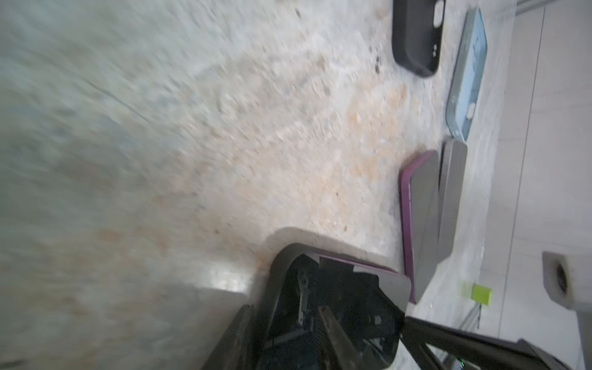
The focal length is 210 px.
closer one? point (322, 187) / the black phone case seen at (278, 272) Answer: The black phone case seen at (278, 272).
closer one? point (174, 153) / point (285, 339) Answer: Point (174, 153).
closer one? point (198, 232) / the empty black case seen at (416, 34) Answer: Point (198, 232).
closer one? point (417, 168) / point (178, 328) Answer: Point (178, 328).
